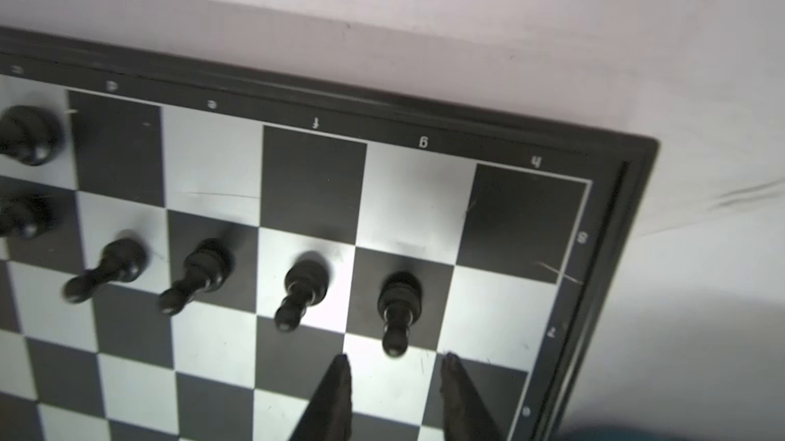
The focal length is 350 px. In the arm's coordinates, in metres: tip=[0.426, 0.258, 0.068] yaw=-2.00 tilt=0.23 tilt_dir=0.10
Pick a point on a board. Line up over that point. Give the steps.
Board: at (210, 150)
Where the gripper would land: (394, 338)
Offset right in the picture ≈ -0.065 m
Offset up in the picture ≈ 0.049 m
Picture right, in the arm's axes = (cos(yaw), sin(yaw)) = (cos(-2.00), sin(-2.00)) = (-0.416, -0.909)
Picture up, in the arm's axes = (-sin(yaw), cos(yaw)) = (0.909, -0.416)
Move = offset right × picture right + offset up × picture up = -0.065 × (-0.416, -0.909) + 0.049 × (0.909, -0.416) = (0.072, 0.039) m
Goal = tip + move = (0.426, 0.258) + (0.072, 0.039) = (0.498, 0.297) m
Distance to move = √(0.072² + 0.039²) = 0.082 m
Already lined up (within 0.02 m)? 0.082 ≥ 0.02, so no
